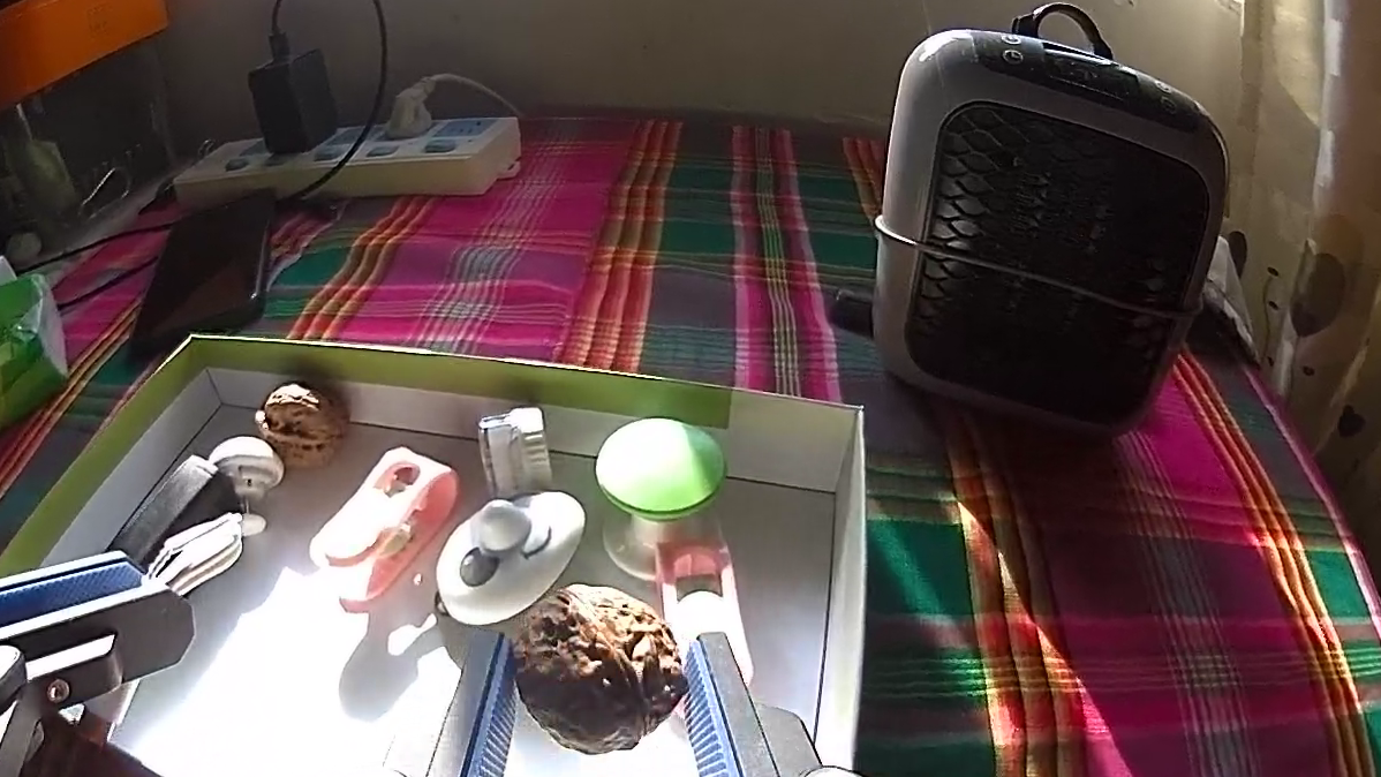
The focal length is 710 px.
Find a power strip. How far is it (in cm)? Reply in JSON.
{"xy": [459, 155], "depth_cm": 37.5}
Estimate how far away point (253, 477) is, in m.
0.210
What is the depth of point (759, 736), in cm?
9.0
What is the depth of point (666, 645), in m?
0.117
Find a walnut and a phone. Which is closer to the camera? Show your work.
Walnut: at (600, 665), depth ≈ 11.0 cm
Phone: at (209, 280), depth ≈ 32.9 cm
Compare the depths: 11.0 < 32.9
Closer to the camera: walnut
